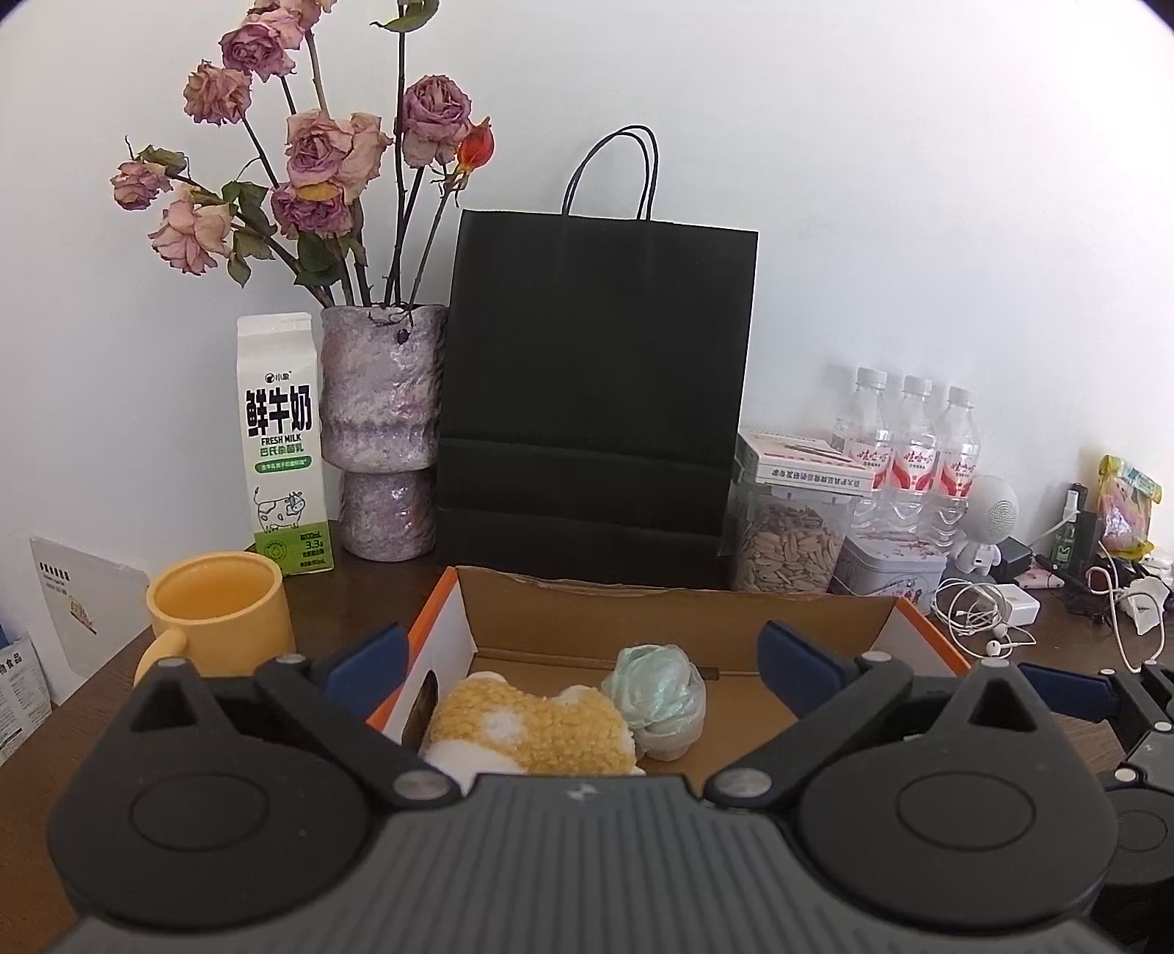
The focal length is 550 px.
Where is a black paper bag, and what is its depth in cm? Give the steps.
Pixel: (599, 382)
Edges: (448, 337), (743, 367)
Span in the image = sqrt((743 - 448)**2 + (367 - 337)**2) = 297 px
Physical span ~ 24.7 cm
Distance from the camera = focal length * physical span / span in the image = 550 * 24.7 / 297 = 45.7 cm
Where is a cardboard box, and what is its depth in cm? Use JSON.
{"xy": [660, 599], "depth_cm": 35.8}
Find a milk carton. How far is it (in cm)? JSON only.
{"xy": [282, 444], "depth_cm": 41.5}
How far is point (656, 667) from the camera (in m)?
0.289
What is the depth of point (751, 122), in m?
0.465
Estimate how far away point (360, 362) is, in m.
0.432
